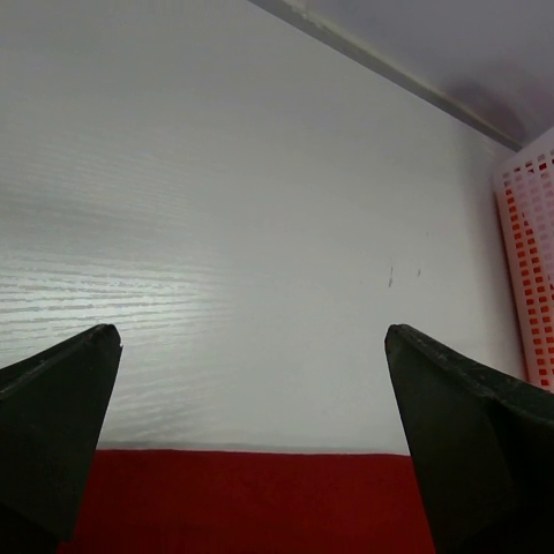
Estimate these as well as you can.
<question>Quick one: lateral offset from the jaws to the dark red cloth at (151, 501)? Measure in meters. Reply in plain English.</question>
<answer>The horizontal offset in the image from the tool tip to the dark red cloth at (151, 501) is 0.042m to the left.</answer>
